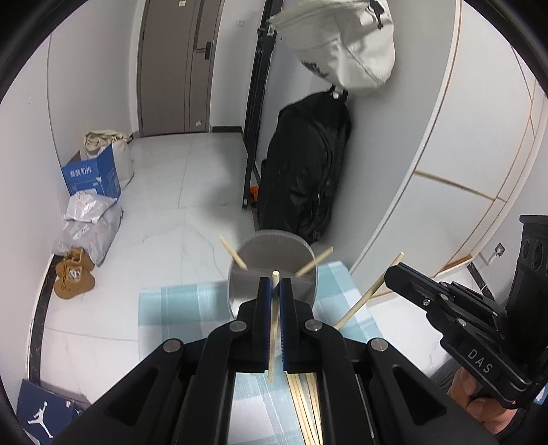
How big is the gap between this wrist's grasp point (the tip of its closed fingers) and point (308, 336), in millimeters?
59

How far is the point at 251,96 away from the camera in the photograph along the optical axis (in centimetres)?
176.5

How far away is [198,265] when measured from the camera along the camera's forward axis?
3.057 feet

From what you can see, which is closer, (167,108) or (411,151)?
(411,151)

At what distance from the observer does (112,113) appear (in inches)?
49.51

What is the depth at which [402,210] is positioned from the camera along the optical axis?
39.9cm

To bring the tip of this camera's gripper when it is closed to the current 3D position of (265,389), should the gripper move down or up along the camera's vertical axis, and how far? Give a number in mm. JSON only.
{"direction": "down", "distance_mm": 213}

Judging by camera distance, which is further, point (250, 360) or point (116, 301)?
point (116, 301)

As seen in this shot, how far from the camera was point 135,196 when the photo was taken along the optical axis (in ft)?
3.95

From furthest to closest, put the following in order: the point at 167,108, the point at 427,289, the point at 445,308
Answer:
the point at 167,108, the point at 427,289, the point at 445,308

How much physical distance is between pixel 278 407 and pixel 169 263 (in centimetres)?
83.7

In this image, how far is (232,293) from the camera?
25.6 centimetres

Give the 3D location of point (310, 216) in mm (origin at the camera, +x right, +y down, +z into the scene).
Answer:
(94, -45, 544)

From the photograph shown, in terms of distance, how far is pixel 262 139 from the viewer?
128.3 centimetres

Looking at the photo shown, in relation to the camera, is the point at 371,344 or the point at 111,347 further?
the point at 111,347

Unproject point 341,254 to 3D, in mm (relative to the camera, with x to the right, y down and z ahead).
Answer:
(187, 56, 563)

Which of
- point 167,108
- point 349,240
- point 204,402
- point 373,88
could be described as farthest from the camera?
point 167,108

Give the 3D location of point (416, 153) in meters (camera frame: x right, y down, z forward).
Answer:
(0.250, -0.141, 0.290)

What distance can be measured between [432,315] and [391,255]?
504 millimetres

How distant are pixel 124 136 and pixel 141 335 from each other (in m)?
1.40

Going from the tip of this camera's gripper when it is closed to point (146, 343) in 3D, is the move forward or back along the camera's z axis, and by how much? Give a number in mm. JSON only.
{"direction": "forward", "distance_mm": 150}

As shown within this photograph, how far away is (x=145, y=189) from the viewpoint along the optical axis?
1.27 m

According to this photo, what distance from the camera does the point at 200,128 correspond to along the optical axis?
2159 millimetres

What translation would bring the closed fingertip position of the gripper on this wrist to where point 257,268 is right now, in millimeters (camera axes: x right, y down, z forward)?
(-22, 11, 142)

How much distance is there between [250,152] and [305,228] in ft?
2.38

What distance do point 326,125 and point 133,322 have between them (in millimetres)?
940

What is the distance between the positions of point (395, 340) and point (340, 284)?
67.1 cm
